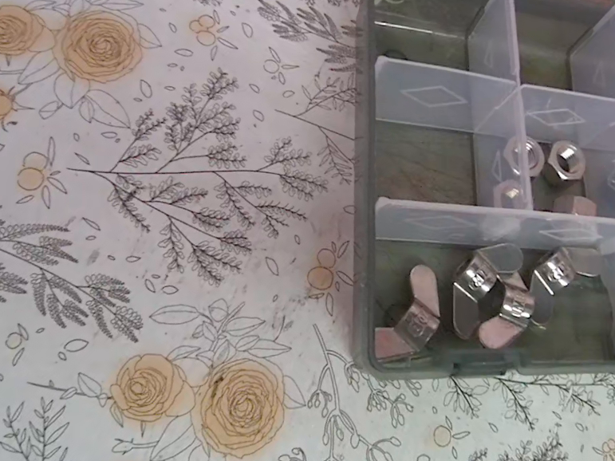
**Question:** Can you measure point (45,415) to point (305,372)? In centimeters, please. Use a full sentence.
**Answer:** Taking depth into account, point (45,415) and point (305,372) are 10.5 centimetres apart.

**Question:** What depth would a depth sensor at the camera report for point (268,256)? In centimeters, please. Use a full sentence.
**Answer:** Point (268,256) sits 27.2 centimetres from the camera.

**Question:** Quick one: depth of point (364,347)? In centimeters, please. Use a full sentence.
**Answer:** The photo places point (364,347) at a depth of 22.2 centimetres.

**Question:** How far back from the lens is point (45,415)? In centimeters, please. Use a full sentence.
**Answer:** From the lens, point (45,415) is about 24.7 centimetres away.

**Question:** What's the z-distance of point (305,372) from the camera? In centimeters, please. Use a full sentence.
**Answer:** The estimated depth of point (305,372) from the camera is 25.9 centimetres.

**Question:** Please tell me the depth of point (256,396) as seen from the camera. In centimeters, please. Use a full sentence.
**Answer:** Point (256,396) sits 25.5 centimetres from the camera.

